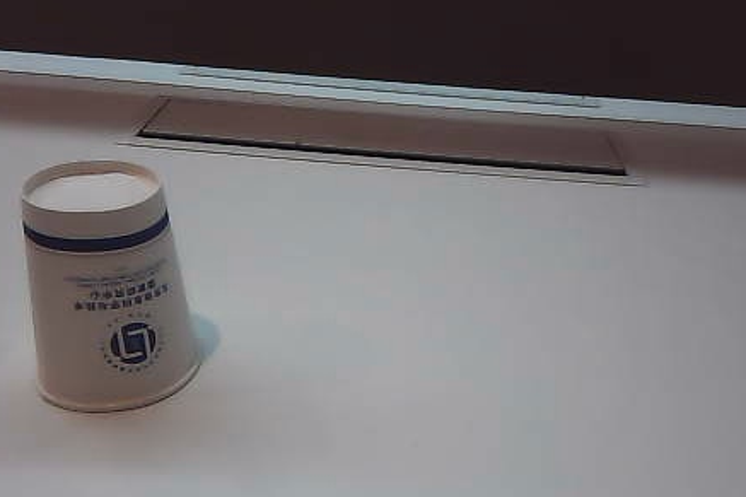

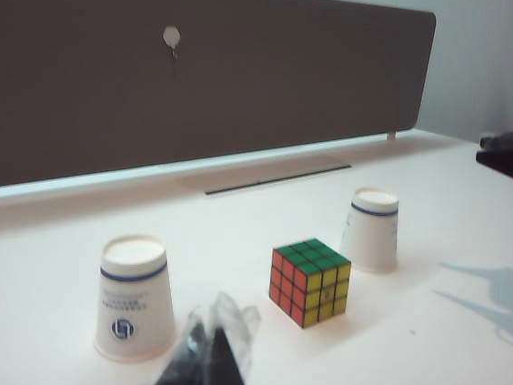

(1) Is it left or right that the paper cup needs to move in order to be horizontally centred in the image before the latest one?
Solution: right
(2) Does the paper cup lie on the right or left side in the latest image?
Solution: left
